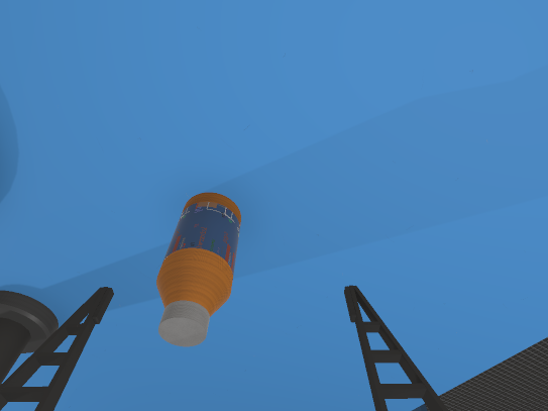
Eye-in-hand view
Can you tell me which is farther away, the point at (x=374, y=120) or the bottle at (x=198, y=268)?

Checking the point at (x=374, y=120) against the bottle at (x=198, y=268), the farther from the camera turns out to be the point at (x=374, y=120).

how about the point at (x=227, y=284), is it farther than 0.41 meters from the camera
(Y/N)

N

